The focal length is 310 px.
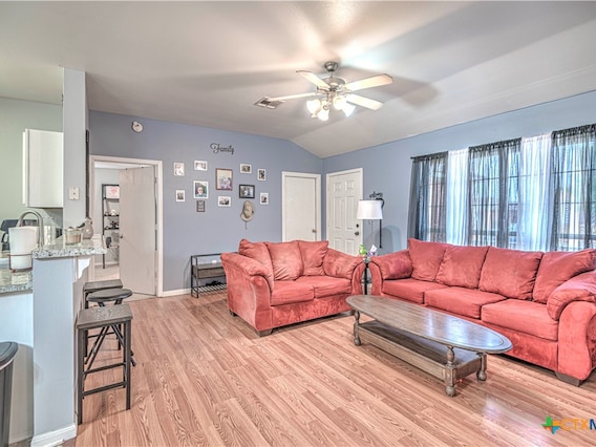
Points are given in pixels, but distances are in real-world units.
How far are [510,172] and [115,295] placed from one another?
4213 mm

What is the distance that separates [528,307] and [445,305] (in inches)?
26.8

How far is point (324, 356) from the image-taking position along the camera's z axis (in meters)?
2.70

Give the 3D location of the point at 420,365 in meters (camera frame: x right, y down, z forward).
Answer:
(0.92, 1.07, 2.30)

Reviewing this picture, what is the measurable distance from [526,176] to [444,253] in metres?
1.19

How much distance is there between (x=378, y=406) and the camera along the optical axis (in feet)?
6.53

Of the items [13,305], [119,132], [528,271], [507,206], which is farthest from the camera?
[119,132]

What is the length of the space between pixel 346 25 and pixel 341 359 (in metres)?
2.68

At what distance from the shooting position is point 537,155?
3.28 metres

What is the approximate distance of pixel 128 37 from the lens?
8.07ft

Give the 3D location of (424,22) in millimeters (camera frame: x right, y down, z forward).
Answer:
(939, -1495, 2277)

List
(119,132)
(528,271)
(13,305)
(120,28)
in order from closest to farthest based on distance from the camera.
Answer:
1. (13,305)
2. (120,28)
3. (528,271)
4. (119,132)

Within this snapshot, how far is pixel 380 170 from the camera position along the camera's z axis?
507 centimetres

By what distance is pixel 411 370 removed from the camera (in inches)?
95.9

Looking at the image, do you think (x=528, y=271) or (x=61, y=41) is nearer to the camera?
(x=61, y=41)

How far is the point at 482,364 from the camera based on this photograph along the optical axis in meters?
2.30

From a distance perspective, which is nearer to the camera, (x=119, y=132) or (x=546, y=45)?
(x=546, y=45)

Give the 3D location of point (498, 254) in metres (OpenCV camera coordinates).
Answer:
(2.13, 0.33, 3.26)

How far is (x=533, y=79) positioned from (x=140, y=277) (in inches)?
216

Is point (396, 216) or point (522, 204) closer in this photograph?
point (522, 204)

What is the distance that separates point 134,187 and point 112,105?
4.09 feet

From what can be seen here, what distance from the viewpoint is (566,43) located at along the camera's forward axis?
8.19 ft

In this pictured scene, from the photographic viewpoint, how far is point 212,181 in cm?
504
